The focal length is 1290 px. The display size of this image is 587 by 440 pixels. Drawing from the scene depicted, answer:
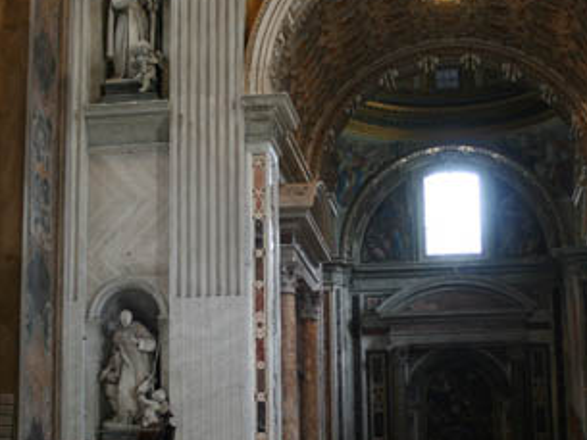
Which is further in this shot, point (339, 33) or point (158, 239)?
point (339, 33)

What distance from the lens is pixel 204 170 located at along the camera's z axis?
17.5 metres

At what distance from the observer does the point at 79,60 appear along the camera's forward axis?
18250mm

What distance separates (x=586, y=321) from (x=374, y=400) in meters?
5.39

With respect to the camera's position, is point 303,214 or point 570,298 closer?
point 303,214

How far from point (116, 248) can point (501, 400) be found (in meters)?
15.5

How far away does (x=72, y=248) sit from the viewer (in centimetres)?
1735

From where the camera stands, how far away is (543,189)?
30.5 meters

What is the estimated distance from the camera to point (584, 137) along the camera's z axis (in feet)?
74.5

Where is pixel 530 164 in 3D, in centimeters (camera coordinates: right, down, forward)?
(566, -133, 3074)

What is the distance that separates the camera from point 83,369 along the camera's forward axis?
17.1 m

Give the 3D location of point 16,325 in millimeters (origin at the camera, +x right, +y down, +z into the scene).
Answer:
(-1787, 684, 8292)

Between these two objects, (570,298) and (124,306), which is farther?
(570,298)

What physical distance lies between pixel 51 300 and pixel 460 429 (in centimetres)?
2299

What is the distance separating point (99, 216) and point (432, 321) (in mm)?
14560

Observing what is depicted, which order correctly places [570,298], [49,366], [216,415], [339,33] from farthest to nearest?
[570,298]
[339,33]
[216,415]
[49,366]

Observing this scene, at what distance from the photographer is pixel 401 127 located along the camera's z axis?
3128 cm

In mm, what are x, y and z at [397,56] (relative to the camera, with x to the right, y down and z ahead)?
(1874, -2946, 23238)

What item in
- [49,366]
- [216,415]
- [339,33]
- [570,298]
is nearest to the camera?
[49,366]

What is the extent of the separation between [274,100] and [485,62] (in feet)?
23.0

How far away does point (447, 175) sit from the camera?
31.7 meters

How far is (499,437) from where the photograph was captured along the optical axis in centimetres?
3055

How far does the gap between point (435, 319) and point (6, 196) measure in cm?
2300
